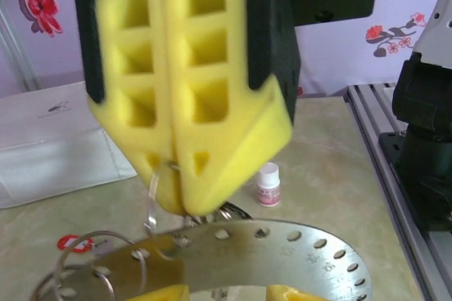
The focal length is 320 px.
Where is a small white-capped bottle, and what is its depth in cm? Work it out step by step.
Location: (268, 195)
Edges: (257, 184), (279, 184)
Size in pixels = 279 - 257 = 22 px
Real size ≈ 2.6 cm
Distance = focal length × real size / size in pixels = 320 × 2.6 / 22 = 37.8 cm
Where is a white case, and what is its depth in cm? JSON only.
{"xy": [38, 146], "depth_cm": 43.0}
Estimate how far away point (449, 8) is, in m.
0.299
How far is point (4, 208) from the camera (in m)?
0.467
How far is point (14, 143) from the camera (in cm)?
43.2
